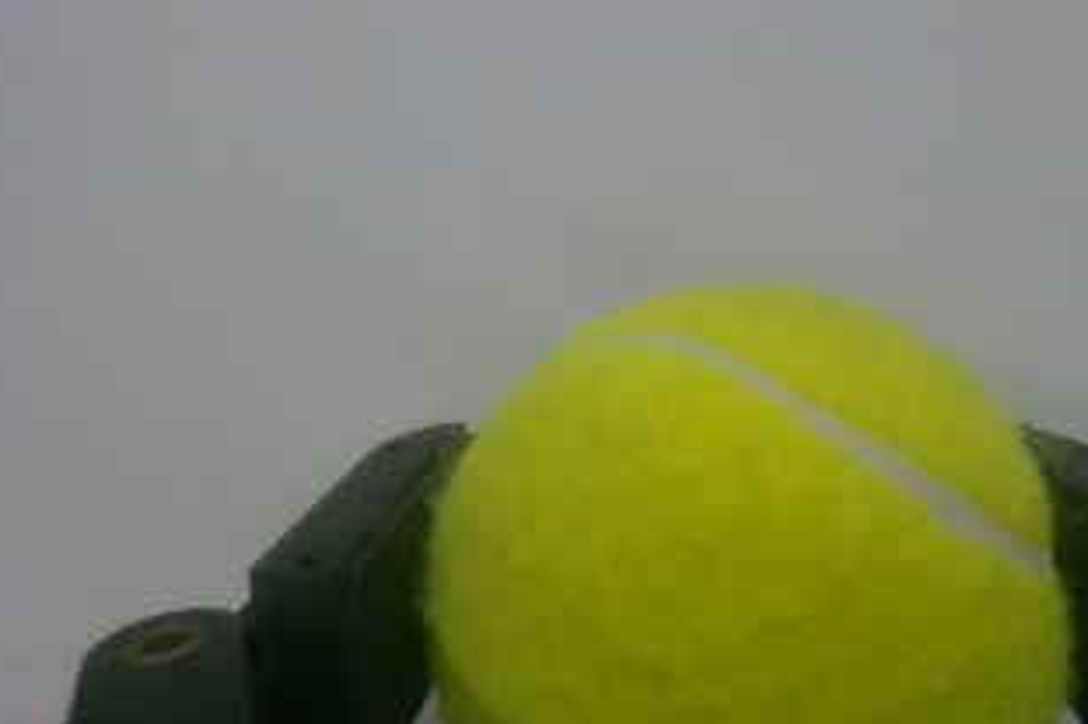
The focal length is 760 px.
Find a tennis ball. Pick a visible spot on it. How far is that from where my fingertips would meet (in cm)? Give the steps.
Where the fingertips would meet: pixel (720, 463), depth ~ 11.2 cm
Tennis ball: pixel (746, 617), depth ~ 6.1 cm
Forward = object depth - fingertip depth = 6.1 - 11.2 = -5.1 cm
Right of the fingertips ~ -0.2 cm
Down from the fingertips ~ 0.9 cm
Total distance = sqrt(forward**2 + right**2 + down**2) = sqrt((-5.1)**2 + (-0.2)**2 + 0.9**2) = 5.2 cm
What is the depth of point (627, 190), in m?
0.17
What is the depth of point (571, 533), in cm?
6.6
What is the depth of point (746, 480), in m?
0.06
